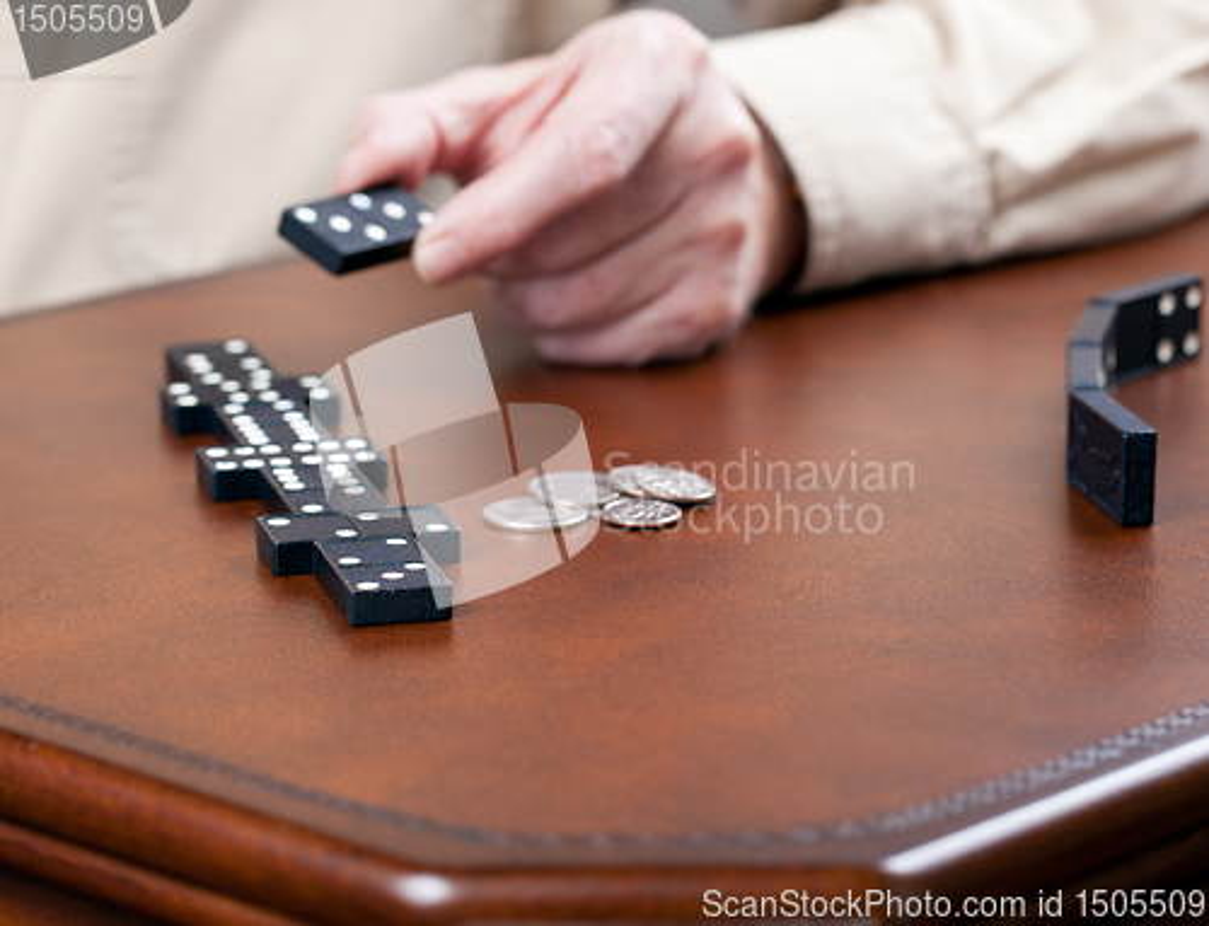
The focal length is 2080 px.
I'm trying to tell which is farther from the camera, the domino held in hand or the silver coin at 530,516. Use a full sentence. Measured from the camera, the farther of the domino held in hand and the silver coin at 530,516 is the domino held in hand.
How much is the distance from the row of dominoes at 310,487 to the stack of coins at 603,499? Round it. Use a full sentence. The segment joining the row of dominoes at 310,487 and the stack of coins at 603,499 has a length of 7 centimeters.
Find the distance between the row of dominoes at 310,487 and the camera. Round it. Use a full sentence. The camera is separated from the row of dominoes at 310,487 by 46 centimeters.
